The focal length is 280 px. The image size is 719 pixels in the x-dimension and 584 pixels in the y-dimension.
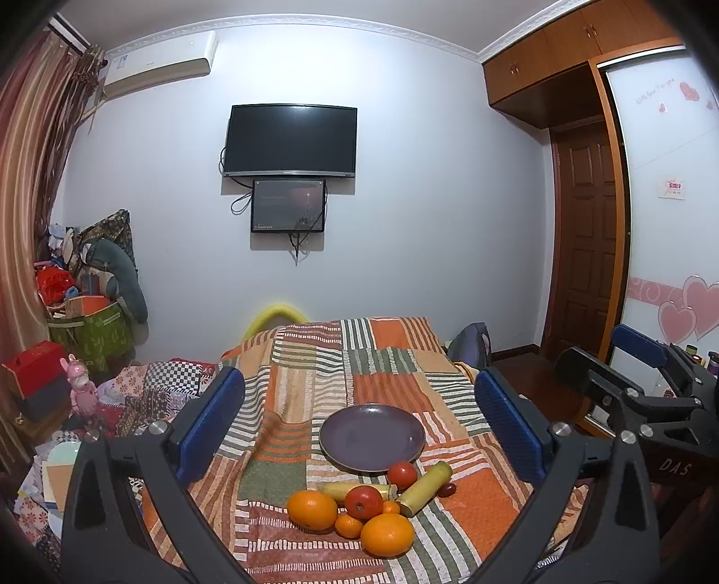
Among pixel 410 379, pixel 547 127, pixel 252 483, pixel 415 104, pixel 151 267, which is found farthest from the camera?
pixel 547 127

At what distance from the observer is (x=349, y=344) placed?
0.835 meters

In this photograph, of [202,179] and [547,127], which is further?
[547,127]

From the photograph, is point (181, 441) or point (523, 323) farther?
point (523, 323)

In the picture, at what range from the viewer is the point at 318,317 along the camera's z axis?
1615mm

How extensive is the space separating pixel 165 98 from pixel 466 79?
2.122 m

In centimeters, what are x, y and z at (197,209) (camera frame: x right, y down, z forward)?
(-91.2, -46.0, 131.7)

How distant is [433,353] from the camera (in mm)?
862

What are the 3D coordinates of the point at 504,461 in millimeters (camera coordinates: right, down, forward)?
(255, 300, 372)

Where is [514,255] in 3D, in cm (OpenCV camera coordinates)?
(120.3, -28.4, 190.8)

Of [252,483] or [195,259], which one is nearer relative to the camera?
[252,483]

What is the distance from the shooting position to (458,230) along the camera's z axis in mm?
1739

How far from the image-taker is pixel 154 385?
0.753 m

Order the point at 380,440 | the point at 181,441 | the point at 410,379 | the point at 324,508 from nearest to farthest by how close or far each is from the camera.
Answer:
1. the point at 181,441
2. the point at 324,508
3. the point at 380,440
4. the point at 410,379

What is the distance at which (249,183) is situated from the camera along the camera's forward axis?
1.369 m

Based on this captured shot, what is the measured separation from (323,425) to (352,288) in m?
1.181

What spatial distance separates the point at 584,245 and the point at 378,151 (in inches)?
66.70

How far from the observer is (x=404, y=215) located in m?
1.625

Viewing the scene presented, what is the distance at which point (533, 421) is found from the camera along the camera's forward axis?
7.3 cm

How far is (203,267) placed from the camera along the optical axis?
138.9cm

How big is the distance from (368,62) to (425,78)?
1.356ft

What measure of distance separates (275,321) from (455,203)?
136.0 cm

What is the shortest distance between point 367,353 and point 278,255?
0.922 m
